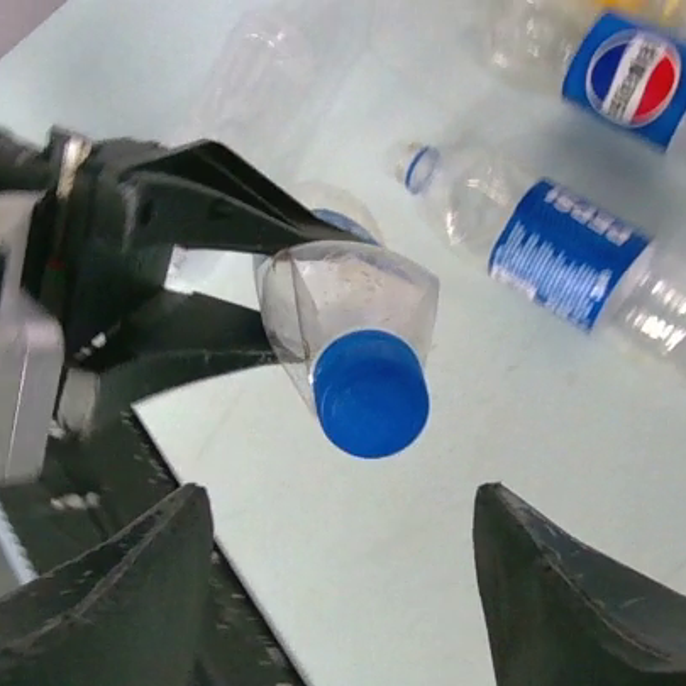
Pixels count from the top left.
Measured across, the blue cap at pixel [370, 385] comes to 29 mm.
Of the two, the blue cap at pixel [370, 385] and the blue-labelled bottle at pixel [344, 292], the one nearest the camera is the blue cap.
